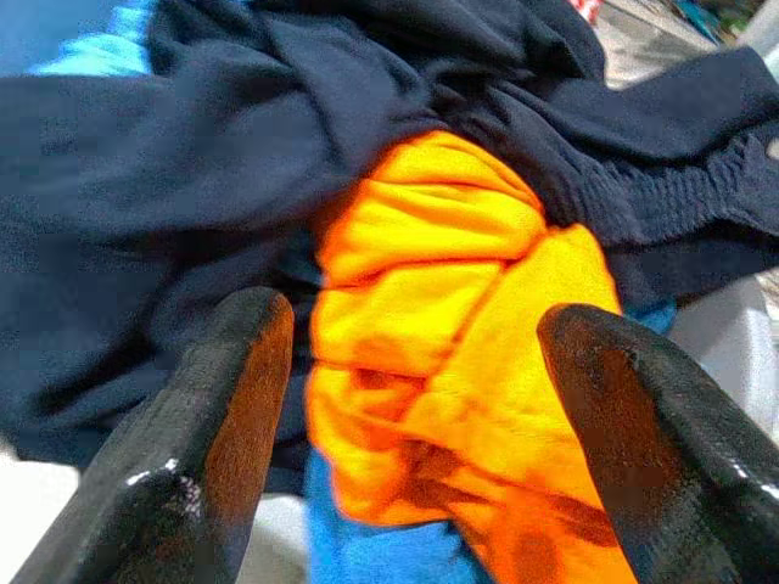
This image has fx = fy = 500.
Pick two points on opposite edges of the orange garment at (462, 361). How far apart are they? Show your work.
Actual size ~ 15.5 cm
Edge pixels: (450, 134), (473, 548)
Apparent size = sqrt((473 - 450)**2 + (548 - 134)**2) = 415 px
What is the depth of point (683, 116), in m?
0.263
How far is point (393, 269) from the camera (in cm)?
16.4
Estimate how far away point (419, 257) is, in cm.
16.5
